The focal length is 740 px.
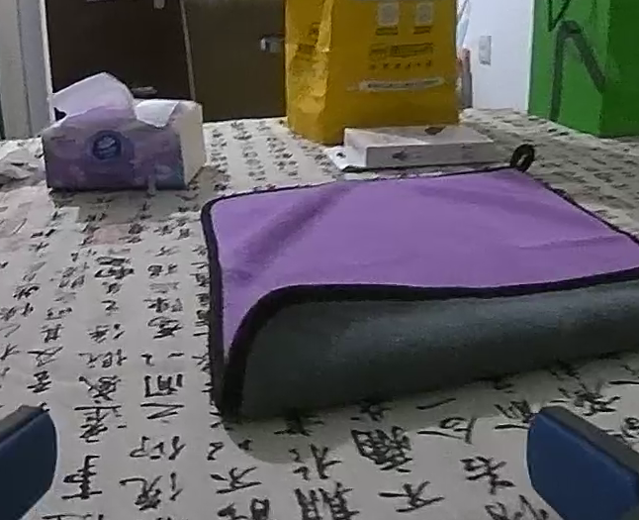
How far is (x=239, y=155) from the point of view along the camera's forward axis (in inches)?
30.26

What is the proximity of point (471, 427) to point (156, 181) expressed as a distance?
42.8 cm

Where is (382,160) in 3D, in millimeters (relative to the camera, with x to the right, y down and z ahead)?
(59, -92, 686)

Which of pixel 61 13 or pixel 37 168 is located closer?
pixel 37 168

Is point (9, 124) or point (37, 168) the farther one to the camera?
point (9, 124)

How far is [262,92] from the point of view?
1486mm

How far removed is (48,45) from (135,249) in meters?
4.713

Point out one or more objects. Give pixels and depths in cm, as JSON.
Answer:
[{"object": "patterned tablecloth", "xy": [101, 325], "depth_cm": 39.0}, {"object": "purple towel", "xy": [417, 244], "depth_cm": 48.7}, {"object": "green bag", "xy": [595, 21], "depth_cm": 79.5}, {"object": "white box", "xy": [417, 145], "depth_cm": 68.9}]

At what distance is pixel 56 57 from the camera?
4.692 m

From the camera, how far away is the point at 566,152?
0.745 metres

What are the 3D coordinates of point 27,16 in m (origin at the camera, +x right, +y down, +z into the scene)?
(-1.880, -1.562, 4.324)

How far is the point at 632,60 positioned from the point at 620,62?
0.018 metres

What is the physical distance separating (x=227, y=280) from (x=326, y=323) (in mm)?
127

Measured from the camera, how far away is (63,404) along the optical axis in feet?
1.032

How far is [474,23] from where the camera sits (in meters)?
2.293

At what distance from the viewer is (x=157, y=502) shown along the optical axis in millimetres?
253

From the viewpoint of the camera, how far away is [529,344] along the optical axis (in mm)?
329
